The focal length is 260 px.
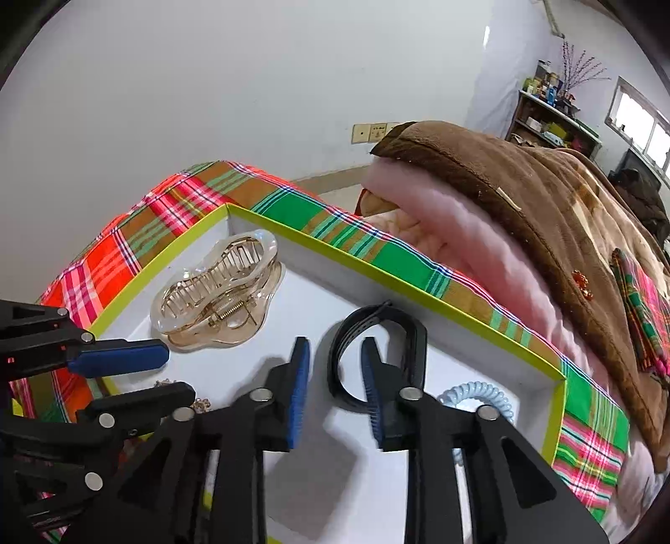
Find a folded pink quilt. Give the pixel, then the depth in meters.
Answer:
(482, 255), 0.266 meters

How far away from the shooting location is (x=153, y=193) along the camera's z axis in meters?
0.248

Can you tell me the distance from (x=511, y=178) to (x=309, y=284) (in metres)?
0.322

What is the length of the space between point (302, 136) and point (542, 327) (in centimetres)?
93.8

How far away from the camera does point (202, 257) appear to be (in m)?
0.187

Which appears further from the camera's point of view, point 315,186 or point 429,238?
point 315,186

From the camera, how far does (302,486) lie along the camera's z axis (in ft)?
0.332

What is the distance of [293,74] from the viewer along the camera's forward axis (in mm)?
641

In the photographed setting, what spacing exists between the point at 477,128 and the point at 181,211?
1.784 m

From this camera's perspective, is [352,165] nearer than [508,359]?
No

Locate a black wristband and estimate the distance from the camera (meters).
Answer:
(416, 353), 0.132 meters

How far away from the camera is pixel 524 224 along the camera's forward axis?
0.786 ft

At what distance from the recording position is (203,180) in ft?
0.837

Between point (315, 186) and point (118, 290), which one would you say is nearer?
point (118, 290)

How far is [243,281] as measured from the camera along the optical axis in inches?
5.39

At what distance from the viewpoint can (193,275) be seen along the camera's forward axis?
14.0 cm

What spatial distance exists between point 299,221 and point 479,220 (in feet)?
0.685

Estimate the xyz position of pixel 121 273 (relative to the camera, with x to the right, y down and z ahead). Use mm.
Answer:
(-188, -7, 172)

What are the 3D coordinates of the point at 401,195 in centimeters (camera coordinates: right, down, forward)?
(9.5, -12.0, 33.8)

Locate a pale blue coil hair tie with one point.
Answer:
[479,394]
